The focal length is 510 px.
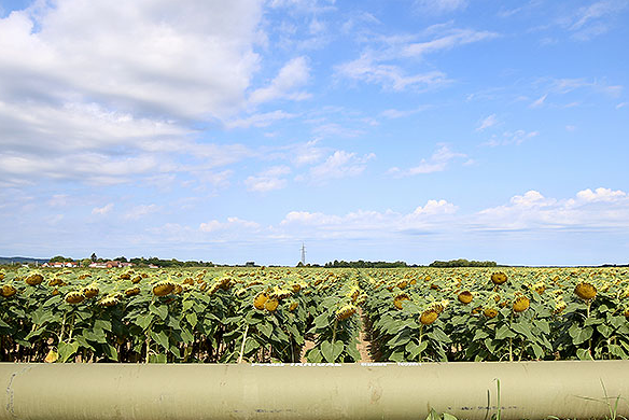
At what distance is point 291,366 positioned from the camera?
3.81m

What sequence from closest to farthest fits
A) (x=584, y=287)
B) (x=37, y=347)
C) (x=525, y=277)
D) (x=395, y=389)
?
(x=395, y=389) → (x=584, y=287) → (x=37, y=347) → (x=525, y=277)

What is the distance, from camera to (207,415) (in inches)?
144

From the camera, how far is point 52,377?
149 inches

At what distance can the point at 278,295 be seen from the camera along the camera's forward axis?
4697mm

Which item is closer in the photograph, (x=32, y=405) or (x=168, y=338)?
(x=32, y=405)

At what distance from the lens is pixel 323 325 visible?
445 centimetres

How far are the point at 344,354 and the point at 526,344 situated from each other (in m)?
1.68

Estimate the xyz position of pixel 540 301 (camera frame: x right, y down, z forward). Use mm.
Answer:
(2223, 905, 4759)

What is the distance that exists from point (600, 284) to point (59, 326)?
5.29m

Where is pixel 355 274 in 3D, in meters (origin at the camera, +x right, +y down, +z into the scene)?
(1.14, 1.74, 13.34)

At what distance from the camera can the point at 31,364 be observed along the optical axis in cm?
394

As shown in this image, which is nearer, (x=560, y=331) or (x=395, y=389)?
(x=395, y=389)

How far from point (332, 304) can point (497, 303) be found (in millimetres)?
1549

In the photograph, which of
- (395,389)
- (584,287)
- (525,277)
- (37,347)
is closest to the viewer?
(395,389)

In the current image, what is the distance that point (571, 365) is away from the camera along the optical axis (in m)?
3.61

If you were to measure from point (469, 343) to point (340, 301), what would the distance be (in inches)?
51.4

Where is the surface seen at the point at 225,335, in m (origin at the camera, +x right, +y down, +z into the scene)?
(-0.80, 1.17, 4.73)

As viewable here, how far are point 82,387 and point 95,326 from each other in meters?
0.96

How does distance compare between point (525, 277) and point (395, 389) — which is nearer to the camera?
point (395, 389)

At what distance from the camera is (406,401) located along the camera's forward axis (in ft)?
11.6

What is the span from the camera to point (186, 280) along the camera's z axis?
18.4ft

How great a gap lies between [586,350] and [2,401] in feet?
15.5
